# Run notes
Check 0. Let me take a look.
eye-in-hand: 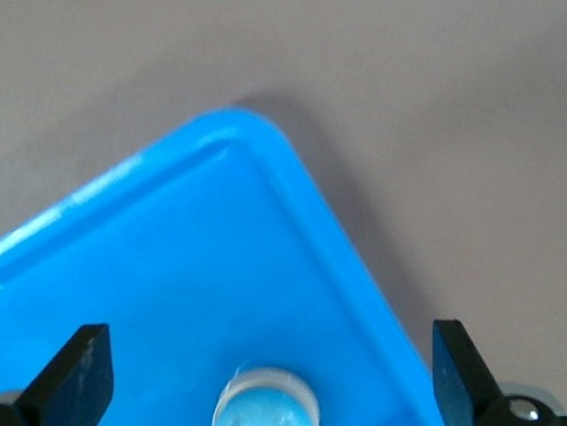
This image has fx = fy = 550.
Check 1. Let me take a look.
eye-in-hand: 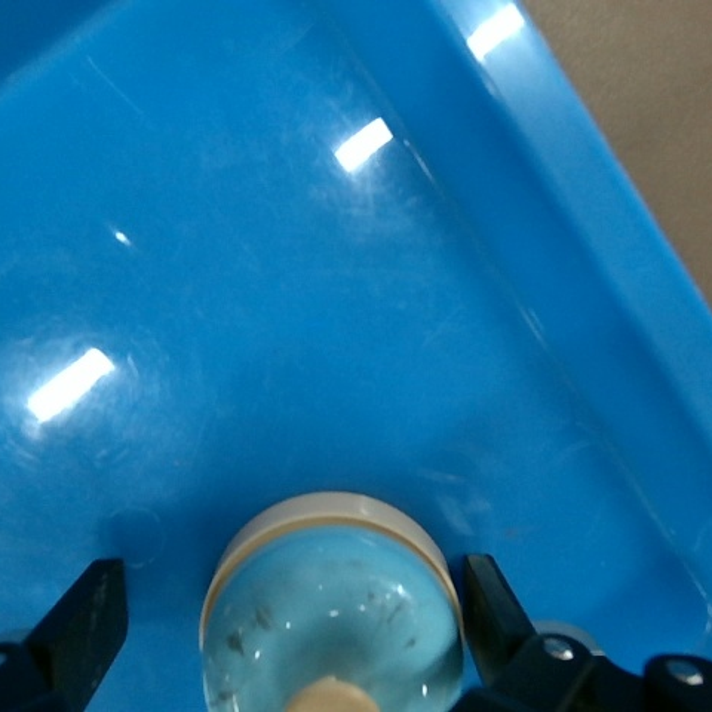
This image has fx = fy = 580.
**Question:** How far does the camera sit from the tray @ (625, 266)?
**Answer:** ~0.112 m

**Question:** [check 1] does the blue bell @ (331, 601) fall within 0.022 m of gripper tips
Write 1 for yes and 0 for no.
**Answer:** 0

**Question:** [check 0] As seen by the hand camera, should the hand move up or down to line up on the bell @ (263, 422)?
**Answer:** down

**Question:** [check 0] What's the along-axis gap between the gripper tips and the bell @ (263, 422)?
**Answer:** ~0.129 m

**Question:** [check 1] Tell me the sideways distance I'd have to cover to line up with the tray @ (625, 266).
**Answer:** right by 0.068 m

